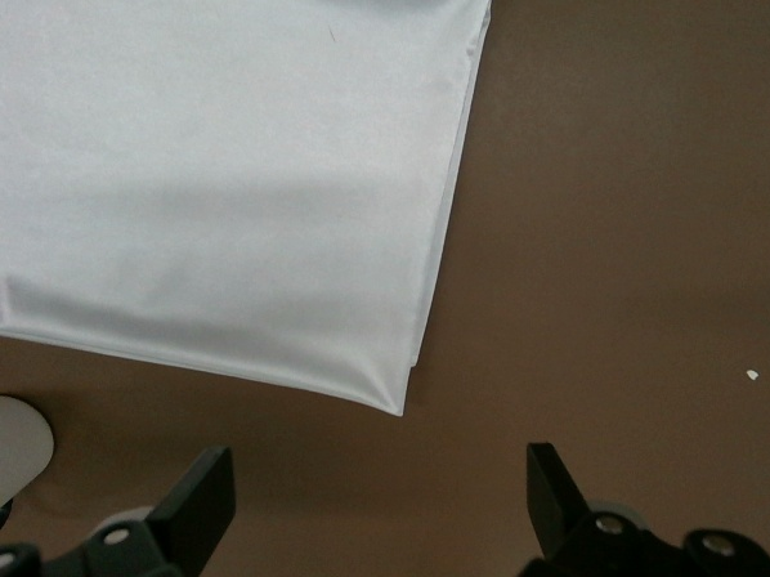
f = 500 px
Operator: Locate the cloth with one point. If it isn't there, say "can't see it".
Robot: x=397, y=402
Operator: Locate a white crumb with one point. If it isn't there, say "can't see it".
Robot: x=751, y=374
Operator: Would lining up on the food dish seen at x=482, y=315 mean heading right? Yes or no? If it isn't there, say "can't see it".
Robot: can't see it
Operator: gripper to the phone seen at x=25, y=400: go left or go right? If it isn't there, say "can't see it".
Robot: can't see it
